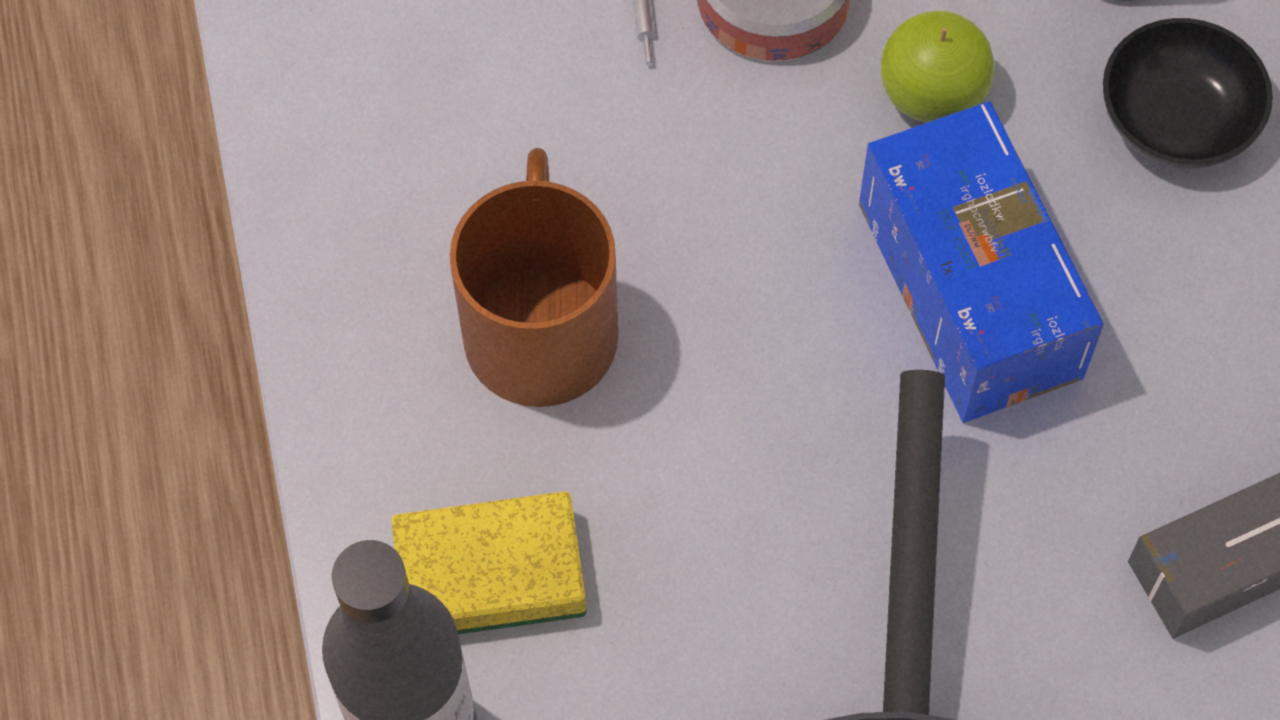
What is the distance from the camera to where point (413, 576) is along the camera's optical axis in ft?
4.128

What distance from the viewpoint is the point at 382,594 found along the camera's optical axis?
1.039 meters

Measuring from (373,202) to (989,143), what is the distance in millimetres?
328

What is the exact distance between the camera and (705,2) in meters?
1.394

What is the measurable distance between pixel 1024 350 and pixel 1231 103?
0.226 meters

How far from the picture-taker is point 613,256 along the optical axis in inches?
49.36

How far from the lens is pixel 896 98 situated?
53.76 inches

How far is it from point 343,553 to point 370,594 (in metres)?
0.021

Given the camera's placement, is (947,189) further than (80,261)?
No

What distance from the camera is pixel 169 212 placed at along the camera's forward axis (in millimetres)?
2300

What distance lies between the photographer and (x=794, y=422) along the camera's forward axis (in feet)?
4.330

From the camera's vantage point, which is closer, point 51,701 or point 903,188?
point 903,188

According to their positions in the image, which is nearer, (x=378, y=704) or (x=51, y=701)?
(x=378, y=704)

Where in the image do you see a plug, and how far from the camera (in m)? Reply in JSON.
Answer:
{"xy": [644, 26], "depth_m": 1.407}

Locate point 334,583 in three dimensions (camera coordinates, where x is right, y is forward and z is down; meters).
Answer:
(-0.124, 1.041, 0.090)

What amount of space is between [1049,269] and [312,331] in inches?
15.01

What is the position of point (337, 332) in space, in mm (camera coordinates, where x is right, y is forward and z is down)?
(-158, 1343, -14)

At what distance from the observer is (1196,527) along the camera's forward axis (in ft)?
4.118

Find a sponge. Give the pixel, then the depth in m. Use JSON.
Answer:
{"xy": [496, 560], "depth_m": 1.261}
